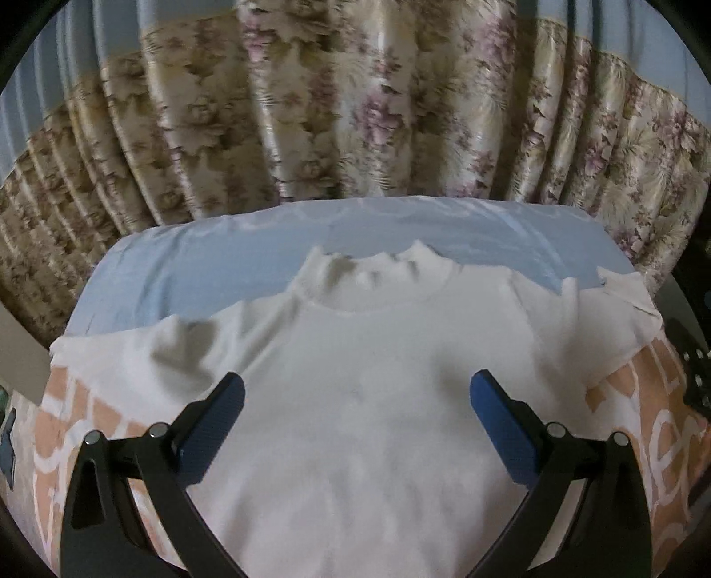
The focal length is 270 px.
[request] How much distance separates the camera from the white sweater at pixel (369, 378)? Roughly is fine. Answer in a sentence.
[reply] The picture puts the white sweater at pixel (369, 378) at a depth of 22 cm.
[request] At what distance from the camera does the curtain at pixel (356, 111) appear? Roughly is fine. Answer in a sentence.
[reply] From the lens, the curtain at pixel (356, 111) is about 46 cm away.
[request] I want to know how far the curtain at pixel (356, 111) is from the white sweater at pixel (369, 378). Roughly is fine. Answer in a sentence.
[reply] A string stretched from the curtain at pixel (356, 111) to the white sweater at pixel (369, 378) would measure 49 cm.
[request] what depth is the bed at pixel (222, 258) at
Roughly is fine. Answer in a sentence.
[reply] In camera coordinates, the bed at pixel (222, 258) has a depth of 34 cm.
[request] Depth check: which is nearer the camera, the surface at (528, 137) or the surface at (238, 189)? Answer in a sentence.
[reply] Of the surface at (528, 137) and the surface at (238, 189), the shallower in depth is the surface at (528, 137).
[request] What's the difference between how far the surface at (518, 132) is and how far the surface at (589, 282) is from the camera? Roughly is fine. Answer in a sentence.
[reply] The extra depth of the surface at (518, 132) over the surface at (589, 282) is 17 cm.
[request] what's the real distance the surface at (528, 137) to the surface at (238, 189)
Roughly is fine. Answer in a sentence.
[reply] As the crow flies, the surface at (528, 137) to the surface at (238, 189) is 69 cm.
